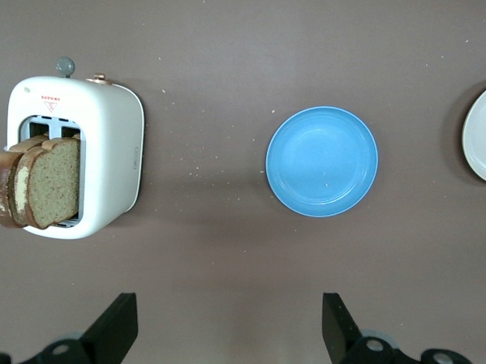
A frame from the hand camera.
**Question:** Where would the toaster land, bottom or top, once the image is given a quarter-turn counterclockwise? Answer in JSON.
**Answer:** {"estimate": "bottom"}

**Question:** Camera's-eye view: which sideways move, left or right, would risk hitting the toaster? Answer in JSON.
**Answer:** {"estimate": "left"}

